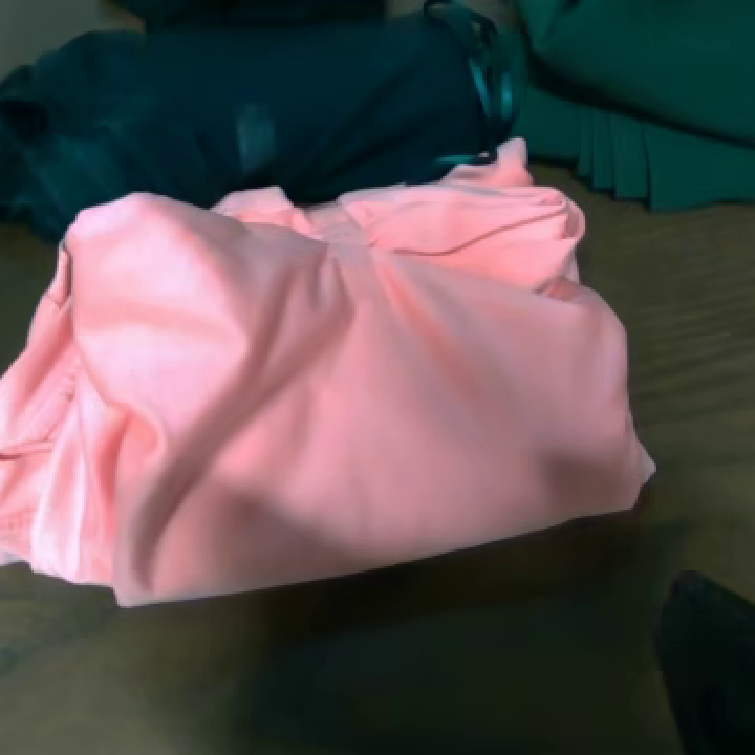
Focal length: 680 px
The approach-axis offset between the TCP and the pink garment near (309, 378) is 60mm.
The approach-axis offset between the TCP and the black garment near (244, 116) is 187mm.
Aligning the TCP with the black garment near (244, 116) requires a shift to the left.
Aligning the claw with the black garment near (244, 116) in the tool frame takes 29mm left and 54mm up.
